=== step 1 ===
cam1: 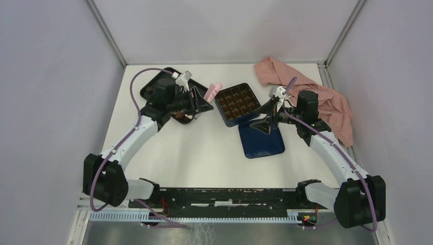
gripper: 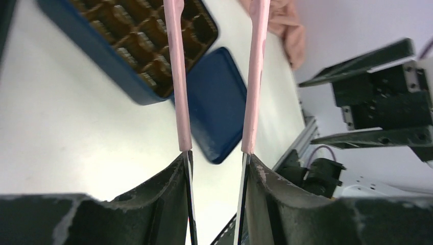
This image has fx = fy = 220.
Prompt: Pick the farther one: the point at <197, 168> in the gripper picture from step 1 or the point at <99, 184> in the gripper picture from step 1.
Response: The point at <197, 168> in the gripper picture from step 1

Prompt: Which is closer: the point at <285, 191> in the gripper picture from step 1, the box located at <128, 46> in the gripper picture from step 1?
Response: The point at <285, 191> in the gripper picture from step 1

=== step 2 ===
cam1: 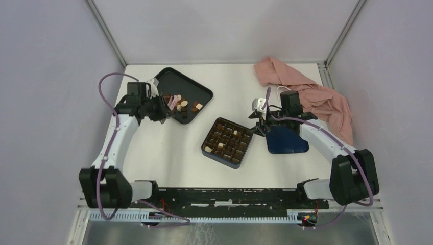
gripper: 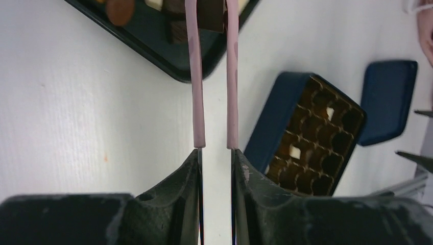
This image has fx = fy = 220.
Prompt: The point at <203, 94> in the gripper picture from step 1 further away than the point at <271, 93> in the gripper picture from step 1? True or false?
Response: False

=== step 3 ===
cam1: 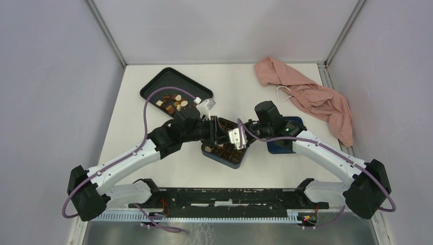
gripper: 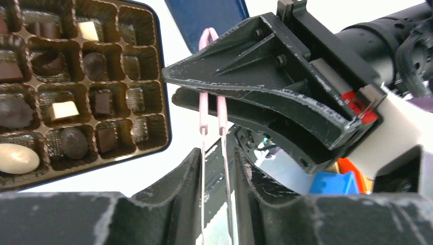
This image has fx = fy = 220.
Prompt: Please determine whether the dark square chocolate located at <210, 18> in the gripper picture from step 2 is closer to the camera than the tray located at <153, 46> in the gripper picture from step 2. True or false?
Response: True

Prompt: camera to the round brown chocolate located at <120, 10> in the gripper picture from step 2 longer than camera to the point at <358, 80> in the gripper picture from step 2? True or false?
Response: False

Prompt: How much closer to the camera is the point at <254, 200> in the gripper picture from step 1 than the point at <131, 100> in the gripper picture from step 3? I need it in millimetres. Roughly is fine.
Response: 208 mm

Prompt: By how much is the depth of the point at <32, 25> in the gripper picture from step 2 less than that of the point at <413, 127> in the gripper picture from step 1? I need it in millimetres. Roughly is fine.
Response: 33 mm

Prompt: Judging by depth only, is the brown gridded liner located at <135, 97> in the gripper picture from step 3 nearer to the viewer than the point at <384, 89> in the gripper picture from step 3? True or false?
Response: False

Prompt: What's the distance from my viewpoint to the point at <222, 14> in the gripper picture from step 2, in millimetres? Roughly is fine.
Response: 125 mm

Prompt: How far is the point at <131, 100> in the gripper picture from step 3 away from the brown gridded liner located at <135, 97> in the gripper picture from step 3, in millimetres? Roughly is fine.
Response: 8 mm

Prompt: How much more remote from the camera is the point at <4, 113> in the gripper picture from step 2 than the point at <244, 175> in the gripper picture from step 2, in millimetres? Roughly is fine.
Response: 123 mm

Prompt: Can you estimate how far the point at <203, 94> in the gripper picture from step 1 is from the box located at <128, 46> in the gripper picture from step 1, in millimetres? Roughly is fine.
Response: 166 mm

